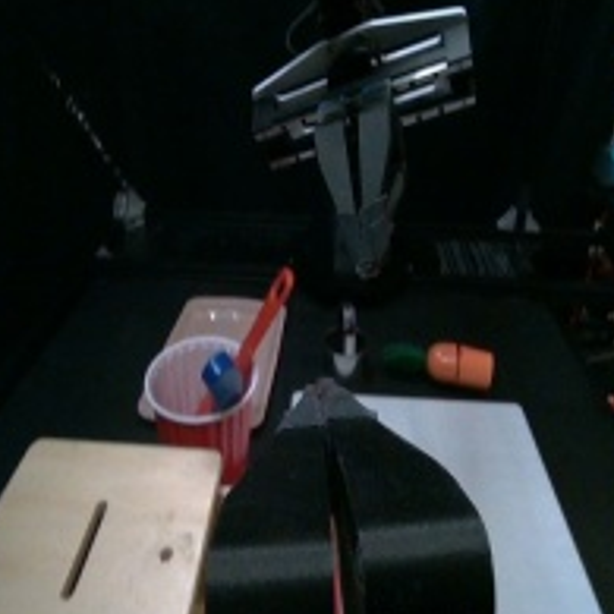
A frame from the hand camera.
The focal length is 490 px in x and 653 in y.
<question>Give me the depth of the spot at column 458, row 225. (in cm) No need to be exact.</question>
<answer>89 cm</answer>
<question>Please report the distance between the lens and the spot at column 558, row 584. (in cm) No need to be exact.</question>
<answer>38 cm</answer>
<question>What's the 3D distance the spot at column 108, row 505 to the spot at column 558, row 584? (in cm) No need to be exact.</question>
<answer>34 cm</answer>
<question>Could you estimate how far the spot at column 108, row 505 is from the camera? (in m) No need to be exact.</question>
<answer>0.31 m</answer>
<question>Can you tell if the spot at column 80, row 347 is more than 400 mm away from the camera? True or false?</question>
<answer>true</answer>
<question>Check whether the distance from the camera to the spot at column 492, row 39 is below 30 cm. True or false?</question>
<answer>false</answer>
